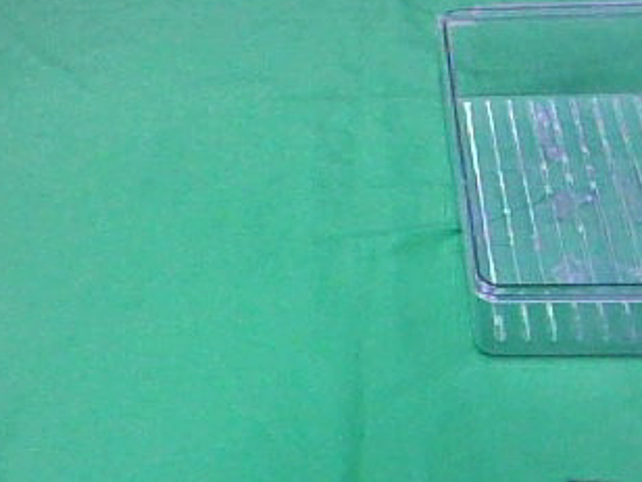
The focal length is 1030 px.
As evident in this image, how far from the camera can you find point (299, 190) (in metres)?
0.511

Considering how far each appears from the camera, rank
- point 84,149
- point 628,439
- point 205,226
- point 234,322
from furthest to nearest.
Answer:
1. point 84,149
2. point 205,226
3. point 234,322
4. point 628,439

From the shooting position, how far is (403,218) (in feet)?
1.630

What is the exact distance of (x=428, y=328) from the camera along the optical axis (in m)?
0.450

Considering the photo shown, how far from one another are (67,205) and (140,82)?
10.0 centimetres

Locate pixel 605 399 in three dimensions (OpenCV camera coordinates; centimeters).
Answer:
(11.6, 6.5, 42.4)

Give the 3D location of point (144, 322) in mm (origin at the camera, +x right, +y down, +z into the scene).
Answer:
(-79, 36, 454)

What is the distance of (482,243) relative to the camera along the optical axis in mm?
480

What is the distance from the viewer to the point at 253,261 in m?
0.479

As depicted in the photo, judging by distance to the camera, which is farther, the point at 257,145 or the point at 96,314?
the point at 257,145

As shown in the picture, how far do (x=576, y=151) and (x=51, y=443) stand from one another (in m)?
0.293

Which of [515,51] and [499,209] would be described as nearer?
[499,209]

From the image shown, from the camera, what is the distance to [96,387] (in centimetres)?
43.0

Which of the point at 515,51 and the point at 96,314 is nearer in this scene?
the point at 96,314

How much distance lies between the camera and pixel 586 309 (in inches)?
16.57

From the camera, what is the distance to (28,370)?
1.431ft

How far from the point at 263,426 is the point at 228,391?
2.4 cm

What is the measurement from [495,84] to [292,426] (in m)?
0.236

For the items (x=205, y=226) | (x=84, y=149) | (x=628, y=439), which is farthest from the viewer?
(x=84, y=149)

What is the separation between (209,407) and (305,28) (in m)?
0.267

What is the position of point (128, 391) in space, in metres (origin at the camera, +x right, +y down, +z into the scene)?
(-0.081, 0.063, 0.428)

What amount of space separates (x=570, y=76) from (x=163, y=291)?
9.67 inches

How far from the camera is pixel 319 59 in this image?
58.4 centimetres
